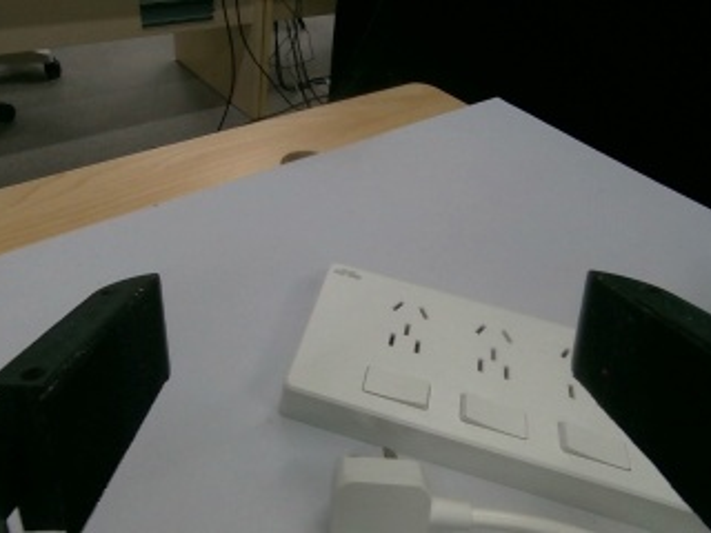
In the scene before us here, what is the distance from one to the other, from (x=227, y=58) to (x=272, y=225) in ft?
5.07

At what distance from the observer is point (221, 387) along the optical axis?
22.9cm

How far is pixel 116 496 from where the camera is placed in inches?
7.30

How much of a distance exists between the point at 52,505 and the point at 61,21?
1.39m

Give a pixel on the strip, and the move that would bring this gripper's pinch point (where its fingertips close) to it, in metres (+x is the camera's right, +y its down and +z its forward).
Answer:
(467, 389), offset (0.050, 0.049, 0.112)

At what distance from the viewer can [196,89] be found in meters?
1.75

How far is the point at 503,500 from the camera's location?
216mm

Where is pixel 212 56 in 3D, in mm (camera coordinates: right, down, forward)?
(-523, -766, 1717)

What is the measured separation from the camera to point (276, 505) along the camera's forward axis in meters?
0.20

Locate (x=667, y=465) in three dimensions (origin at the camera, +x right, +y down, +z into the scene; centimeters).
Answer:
(5.0, 3.2, 8.2)

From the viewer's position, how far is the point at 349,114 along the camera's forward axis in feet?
1.65

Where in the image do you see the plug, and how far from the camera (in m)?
[381, 494], 0.173 m

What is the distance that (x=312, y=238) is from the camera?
1.052ft

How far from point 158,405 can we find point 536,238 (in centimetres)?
28.2

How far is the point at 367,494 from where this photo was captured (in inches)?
6.81

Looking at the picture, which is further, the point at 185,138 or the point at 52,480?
the point at 185,138

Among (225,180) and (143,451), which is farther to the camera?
(225,180)

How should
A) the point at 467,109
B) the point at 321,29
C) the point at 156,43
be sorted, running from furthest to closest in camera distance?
the point at 321,29
the point at 156,43
the point at 467,109

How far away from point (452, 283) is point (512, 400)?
0.10 metres
